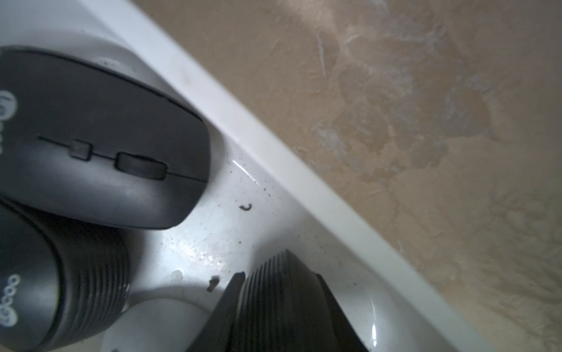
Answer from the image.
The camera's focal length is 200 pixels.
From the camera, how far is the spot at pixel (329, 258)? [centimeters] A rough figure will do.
11 centimeters
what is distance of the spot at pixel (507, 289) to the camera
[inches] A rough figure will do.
4 inches
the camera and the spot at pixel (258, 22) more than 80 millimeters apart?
yep
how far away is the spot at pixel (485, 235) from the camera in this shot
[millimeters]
110 millimeters
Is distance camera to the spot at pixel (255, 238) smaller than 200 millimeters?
yep
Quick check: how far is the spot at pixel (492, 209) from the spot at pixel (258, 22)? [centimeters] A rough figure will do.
16 centimeters
